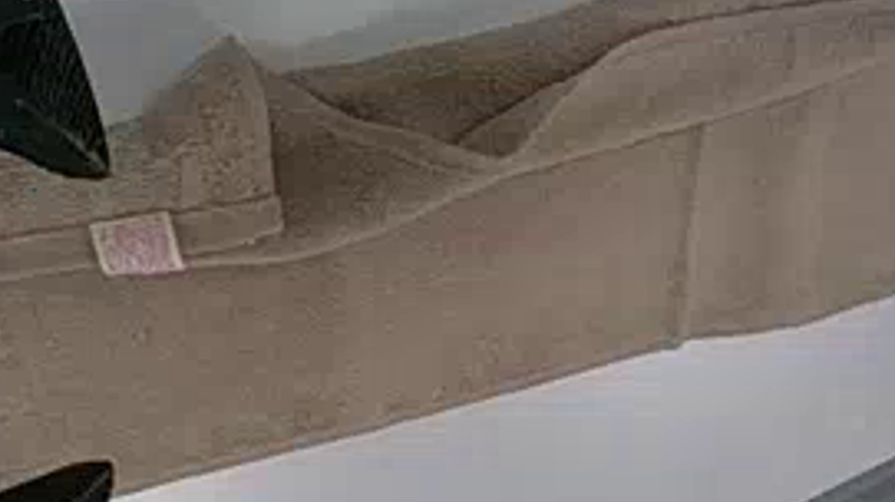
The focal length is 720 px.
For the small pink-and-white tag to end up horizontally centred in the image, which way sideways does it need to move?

Right

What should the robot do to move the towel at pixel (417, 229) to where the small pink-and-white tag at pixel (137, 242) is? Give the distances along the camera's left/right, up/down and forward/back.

122 millimetres to the left, 10 millimetres down, 37 millimetres back

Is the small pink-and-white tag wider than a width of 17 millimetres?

Yes

